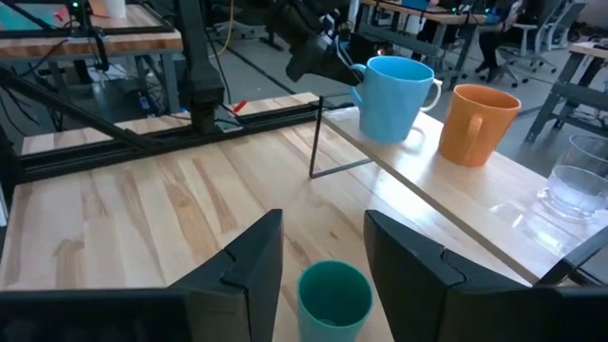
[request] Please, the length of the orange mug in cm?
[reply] Approx. 11.9 cm
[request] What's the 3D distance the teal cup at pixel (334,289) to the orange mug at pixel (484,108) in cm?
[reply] Approx. 29.2 cm
